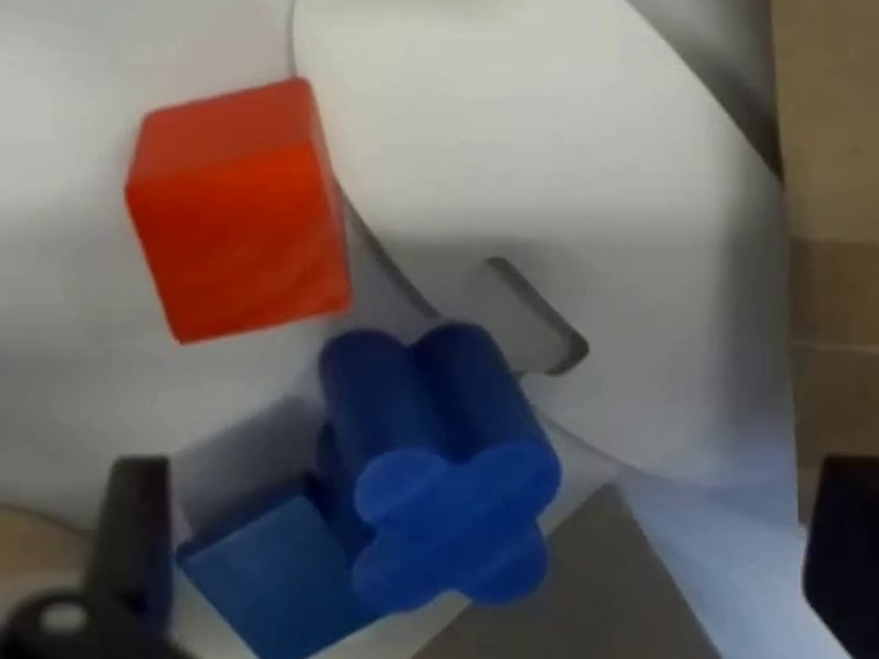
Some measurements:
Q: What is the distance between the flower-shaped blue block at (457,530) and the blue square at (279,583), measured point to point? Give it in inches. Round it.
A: ~2 in.
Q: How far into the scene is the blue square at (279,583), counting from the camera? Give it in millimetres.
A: ~227 mm.
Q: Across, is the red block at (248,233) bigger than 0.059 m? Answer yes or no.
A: No.
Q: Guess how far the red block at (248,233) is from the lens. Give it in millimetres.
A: ~177 mm.
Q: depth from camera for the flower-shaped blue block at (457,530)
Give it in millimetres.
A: ~194 mm.
